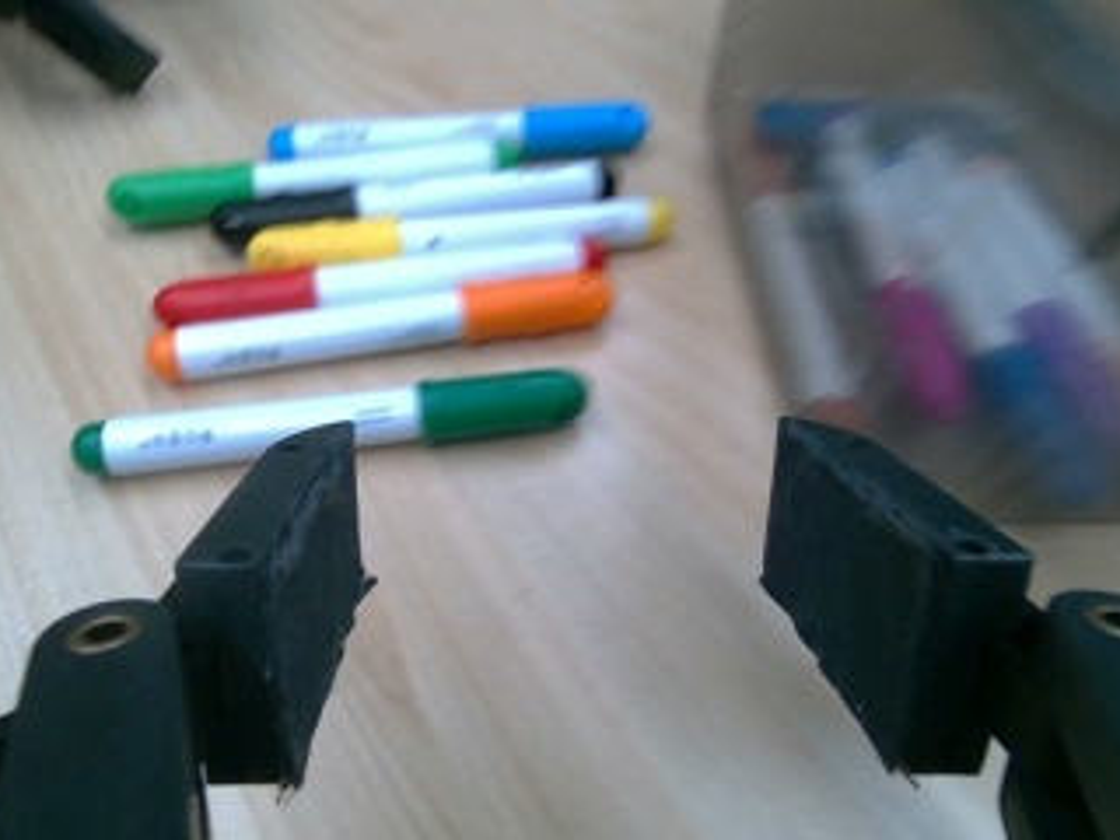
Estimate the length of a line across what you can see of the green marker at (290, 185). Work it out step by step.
Actual span: about 13.3 cm
Edge pixels: (110, 203), (517, 163)
Span in the image = sqrt((517 - 110)^2 + (203 - 163)^2) = 409 px
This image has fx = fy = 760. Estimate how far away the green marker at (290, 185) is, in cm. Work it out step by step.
Distance from the camera = focal length * actual span / span in the image = 760 * 13.3 / 409 = 24.7 cm
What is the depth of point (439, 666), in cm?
17.9
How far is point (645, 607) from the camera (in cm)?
19.0
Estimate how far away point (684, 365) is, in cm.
23.2
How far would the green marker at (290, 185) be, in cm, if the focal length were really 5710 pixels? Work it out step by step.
Distance from the camera = focal length * actual span / span in the image = 5710 * 13.3 / 409 = 185.7 cm
